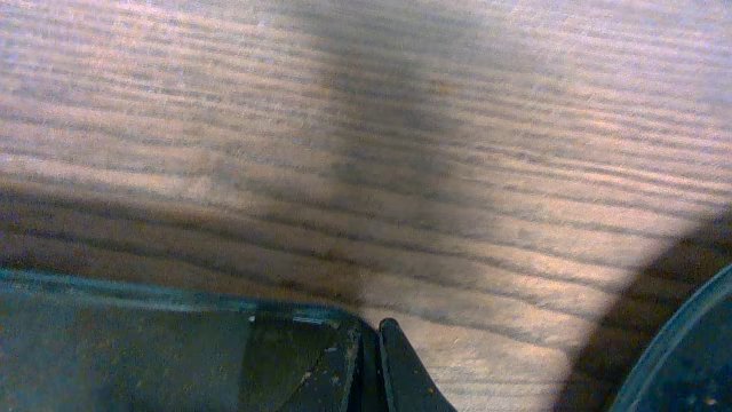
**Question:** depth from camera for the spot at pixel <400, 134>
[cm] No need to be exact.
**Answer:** 16 cm.

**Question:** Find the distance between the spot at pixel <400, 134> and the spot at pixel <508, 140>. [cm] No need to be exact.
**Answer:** 5 cm.

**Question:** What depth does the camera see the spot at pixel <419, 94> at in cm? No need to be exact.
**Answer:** 16 cm.

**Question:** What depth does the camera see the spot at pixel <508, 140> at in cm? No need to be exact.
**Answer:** 16 cm.

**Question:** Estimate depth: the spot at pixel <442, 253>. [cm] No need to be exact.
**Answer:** 15 cm.

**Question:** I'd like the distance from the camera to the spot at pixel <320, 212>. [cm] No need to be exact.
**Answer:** 15 cm.

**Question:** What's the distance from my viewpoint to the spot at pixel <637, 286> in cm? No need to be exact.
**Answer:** 16 cm.

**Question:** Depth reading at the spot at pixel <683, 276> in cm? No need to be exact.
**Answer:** 17 cm.

